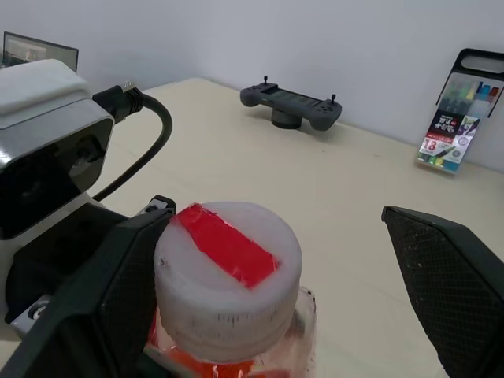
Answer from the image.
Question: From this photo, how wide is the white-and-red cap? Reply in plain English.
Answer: About 3.7 centimeters across.

